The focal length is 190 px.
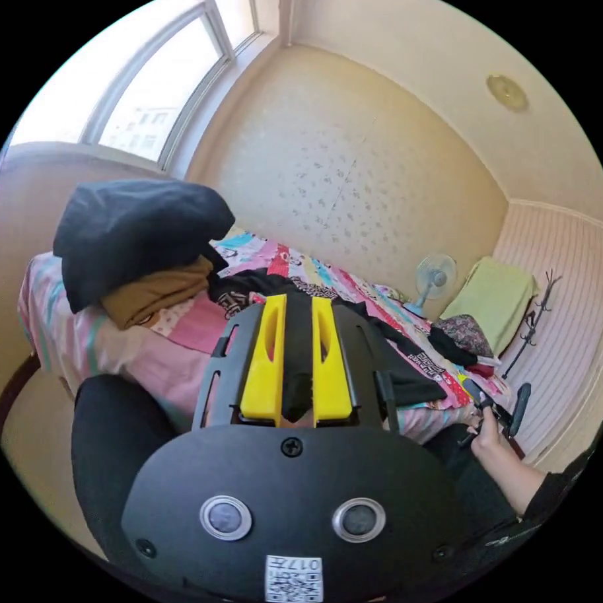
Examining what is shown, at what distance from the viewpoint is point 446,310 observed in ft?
7.321

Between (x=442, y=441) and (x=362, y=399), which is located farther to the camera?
(x=442, y=441)

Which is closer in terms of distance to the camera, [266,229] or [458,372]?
[458,372]

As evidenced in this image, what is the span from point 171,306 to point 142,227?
18.5 cm

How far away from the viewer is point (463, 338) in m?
0.810

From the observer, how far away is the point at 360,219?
5.860ft

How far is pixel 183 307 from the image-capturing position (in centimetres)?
37.4

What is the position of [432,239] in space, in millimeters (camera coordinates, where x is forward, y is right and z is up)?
(1865, 1597, 754)

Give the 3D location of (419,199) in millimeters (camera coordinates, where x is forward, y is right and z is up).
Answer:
(1684, 1344, 1153)

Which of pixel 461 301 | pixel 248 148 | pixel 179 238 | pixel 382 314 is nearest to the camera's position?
pixel 179 238

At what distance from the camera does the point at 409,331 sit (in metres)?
0.994

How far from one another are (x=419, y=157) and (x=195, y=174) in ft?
7.967

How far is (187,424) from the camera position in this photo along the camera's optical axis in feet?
0.790

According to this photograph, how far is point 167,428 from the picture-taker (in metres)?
0.226

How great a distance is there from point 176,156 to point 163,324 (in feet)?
6.446

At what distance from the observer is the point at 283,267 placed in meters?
1.089

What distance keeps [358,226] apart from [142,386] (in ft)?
6.676

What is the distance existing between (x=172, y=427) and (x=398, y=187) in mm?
2392

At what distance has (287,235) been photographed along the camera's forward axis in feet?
5.978

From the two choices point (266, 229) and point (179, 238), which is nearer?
point (179, 238)

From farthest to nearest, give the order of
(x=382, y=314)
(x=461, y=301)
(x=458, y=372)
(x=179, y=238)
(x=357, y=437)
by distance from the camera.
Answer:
1. (x=461, y=301)
2. (x=382, y=314)
3. (x=458, y=372)
4. (x=179, y=238)
5. (x=357, y=437)

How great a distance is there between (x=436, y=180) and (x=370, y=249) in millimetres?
1252

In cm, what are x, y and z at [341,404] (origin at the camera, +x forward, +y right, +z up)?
(6.4, 1.5, -3.9)
